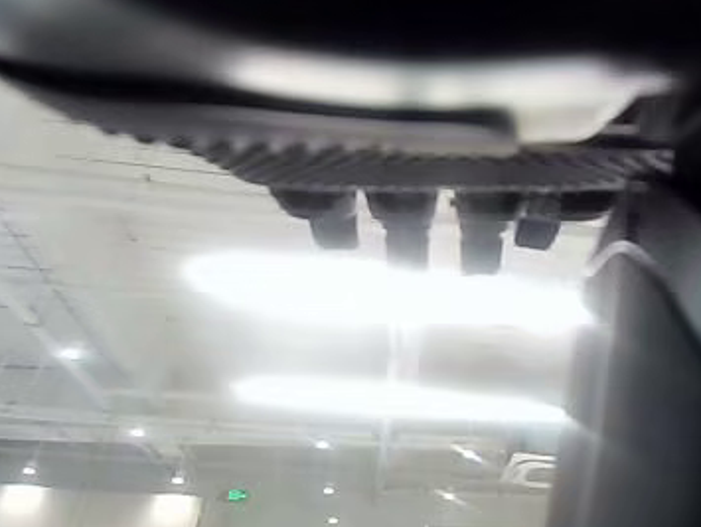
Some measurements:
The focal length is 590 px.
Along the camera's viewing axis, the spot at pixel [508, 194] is 3.0 in out.
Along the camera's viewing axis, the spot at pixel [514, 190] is 2.7 in out.
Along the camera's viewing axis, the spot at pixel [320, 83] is 2.2 in out.
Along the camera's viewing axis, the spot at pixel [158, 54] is 2.1 in out.
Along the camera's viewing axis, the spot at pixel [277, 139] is 2.4 in out.
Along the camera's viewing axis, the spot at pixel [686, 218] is 1.9 in out.
